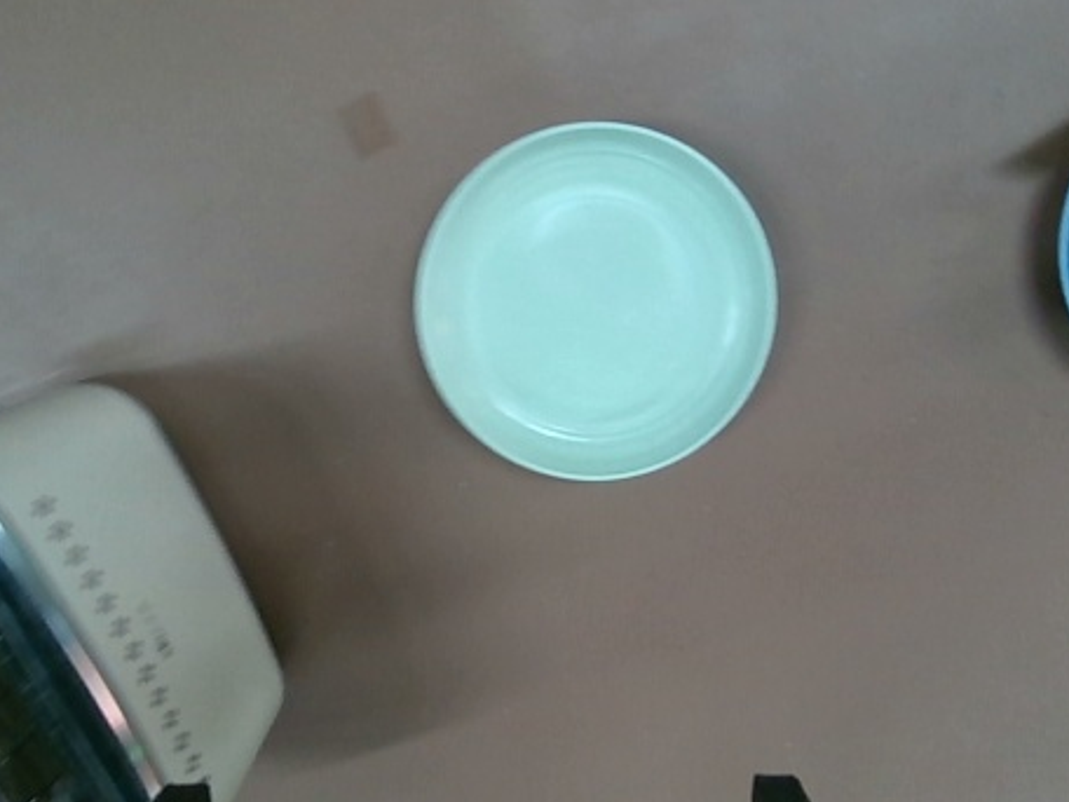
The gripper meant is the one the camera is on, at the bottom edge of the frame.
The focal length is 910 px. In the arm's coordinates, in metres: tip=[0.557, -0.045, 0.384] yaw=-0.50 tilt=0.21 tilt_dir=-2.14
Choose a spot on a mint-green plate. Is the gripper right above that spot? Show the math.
Mint-green plate: at (598, 298)
Spot straight below the gripper: (536, 367)
Gap right in the image ≈ 0.037 m
Gap up in the image ≈ 0.038 m
Image right, in the arm's axes = (cos(yaw), sin(yaw)) = (cos(-0.50), sin(-0.50)) = (0.878, -0.479)
Image up, in the arm's axes = (-sin(yaw), cos(yaw)) = (0.479, 0.878)
Move = gap right × image right + gap up × image up = 0.037 × (0.878, -0.479) + 0.038 × (0.479, 0.878) = (0.051, 0.016) m
Goal = tip + move = (0.557, -0.045) + (0.051, 0.016) = (0.608, -0.029) m
Distance to move = √(0.051² + 0.016²) = 0.053 m
Lined up (within 0.02 m)? 0.053 ≥ 0.02, so no
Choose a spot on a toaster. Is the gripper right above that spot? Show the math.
Toaster: at (31, 643)
Spot straight below the gripper: (536, 367)
Gap right in the image ≈ -0.216 m
Gap up in the image ≈ -0.082 m
Image right, in the arm's axes = (cos(yaw), sin(yaw)) = (cos(-0.50), sin(-0.50)) = (0.878, -0.479)
Image up, in the arm's axes = (-sin(yaw), cos(yaw)) = (0.479, 0.878)
Move = gap right × image right + gap up × image up = -0.216 × (0.878, -0.479) + (-0.082) × (0.479, 0.878) = (-0.229, 0.031) m
Goal = tip + move = (0.557, -0.045) + (-0.229, 0.031) = (0.328, -0.014) m
Distance to move = √((-0.229)² + 0.031²) = 0.231 m
Lined up (within 0.02 m)? 0.231 ≥ 0.02, so no
